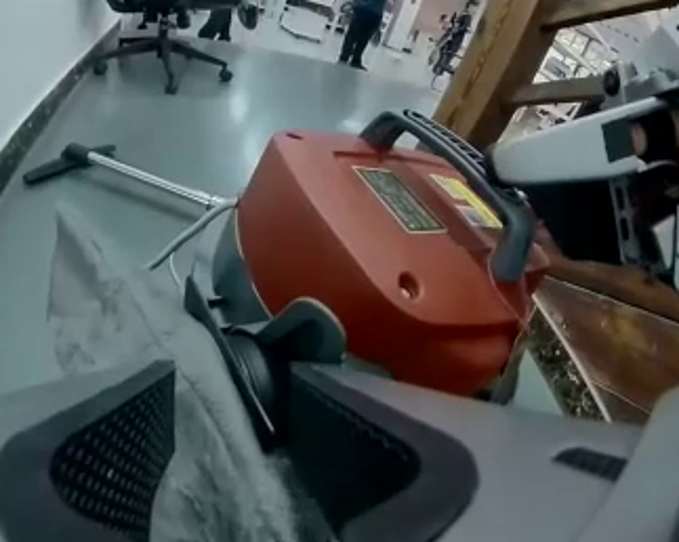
pixel (295, 215) observed depth	15.7 cm
camera depth of pixel (474, 347)	16.4 cm
lens-to-pixel (478, 236) distance	21.5 cm
which farther pixel (85, 74) vs pixel (278, 240)	Pixel (85, 74)
depth at pixel (396, 135)	23.2 cm
pixel (316, 26) z distance from camera	415.5 cm
3D distance between pixel (295, 215) and pixel (396, 135)	12.4 cm
line length pixel (316, 26) to pixel (85, 74)	449.4 cm
